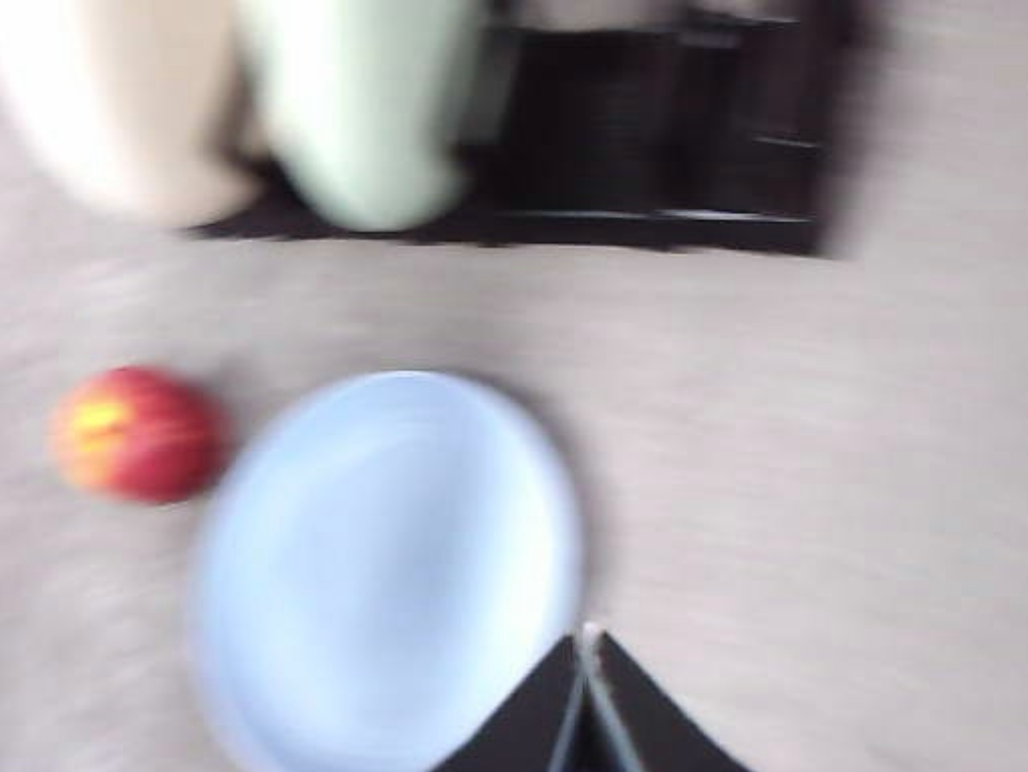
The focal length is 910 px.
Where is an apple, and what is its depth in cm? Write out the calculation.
Pixel: (138, 434)
Edge pixels: (129, 499), (151, 367)
Apparent size = √((151 - 129)² + (499 - 367)²) = 134 px
Actual size ≈ 6.9 cm
Distance from the camera = focal length · actual size / apparent size = 910 · 6.9 / 134 = 46.9 cm
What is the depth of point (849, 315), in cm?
38.7
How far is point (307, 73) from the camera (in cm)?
34.1
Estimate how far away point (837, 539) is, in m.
0.36
